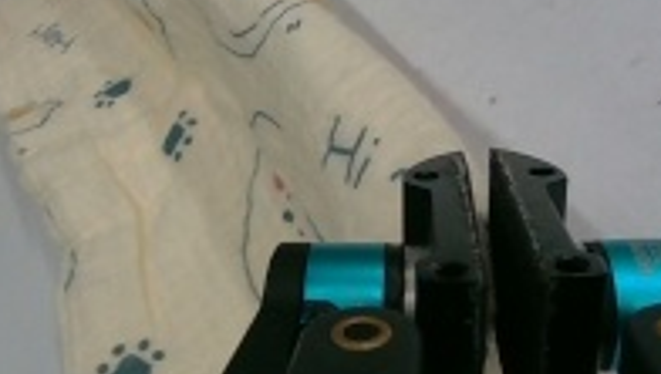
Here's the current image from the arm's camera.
Depth-wise, of point 470,25 and point 92,109, the nearer is point 470,25.
Relative to the camera, the cloth at 177,139 sits at a depth of 9.6 inches.
The straight-line distance between point 254,42 and the cloth at 177,139 is 2.0 inches.
The picture puts point 254,42 at a depth of 8.3 inches.
